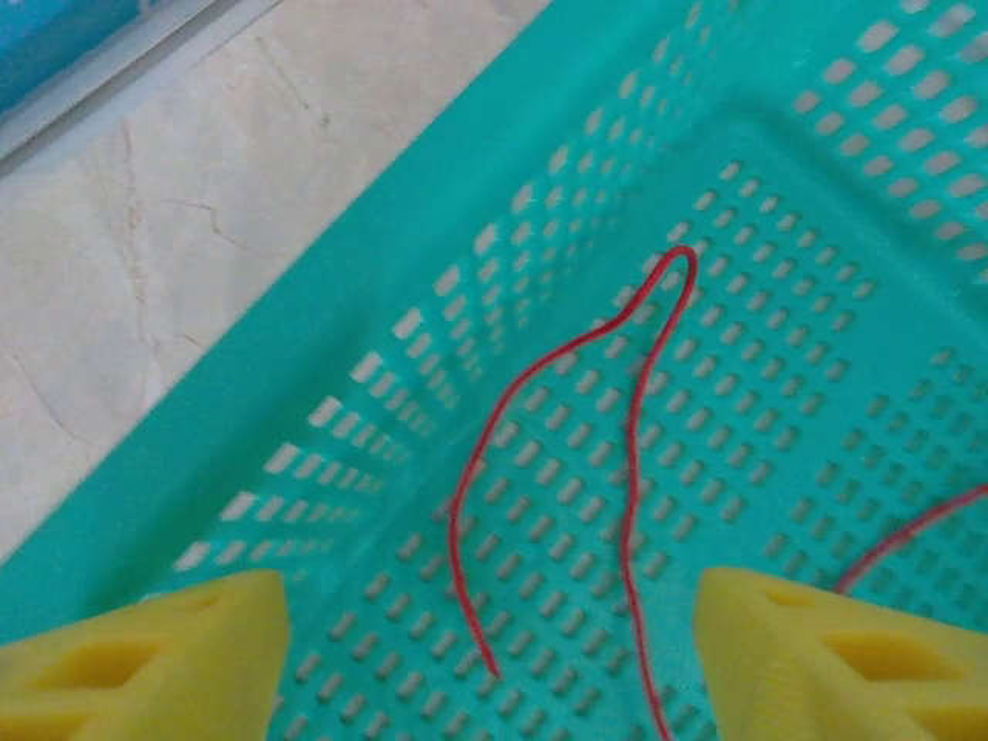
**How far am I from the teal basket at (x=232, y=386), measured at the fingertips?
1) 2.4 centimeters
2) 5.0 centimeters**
2

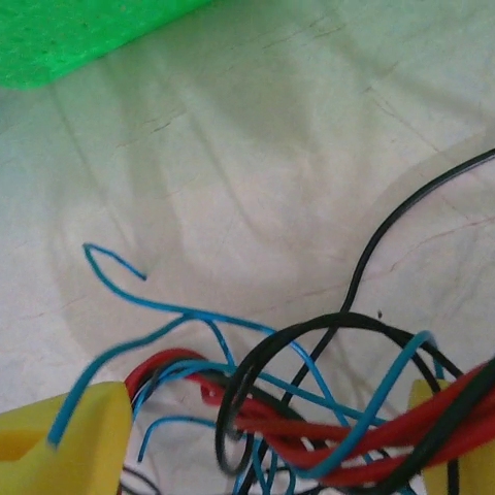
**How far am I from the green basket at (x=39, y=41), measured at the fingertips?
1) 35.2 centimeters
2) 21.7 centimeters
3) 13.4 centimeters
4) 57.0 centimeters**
3

